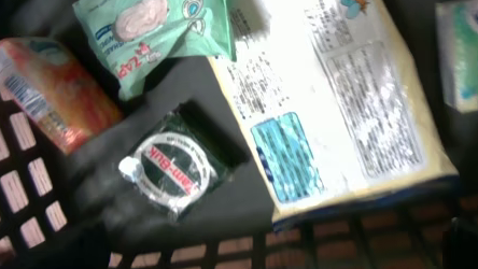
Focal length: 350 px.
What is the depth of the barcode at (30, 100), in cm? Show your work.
Physical span ≈ 2.8 cm
Endpoints: (9, 76), (43, 114)
Span in pixels = √((43 - 9)² + (114 - 76)²) = 51 px
Distance from the camera = focal length × physical span / span in pixels = 350 × 2.8 / 51 = 19.2 cm
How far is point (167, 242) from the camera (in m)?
0.277
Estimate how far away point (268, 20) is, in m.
0.212
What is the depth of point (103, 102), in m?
0.237
